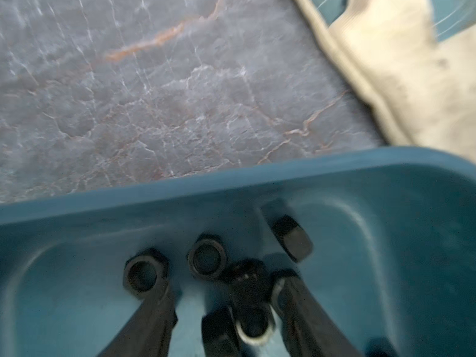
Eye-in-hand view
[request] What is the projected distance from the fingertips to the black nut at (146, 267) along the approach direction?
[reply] 1.8 centimeters
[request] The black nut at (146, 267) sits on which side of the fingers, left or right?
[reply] left
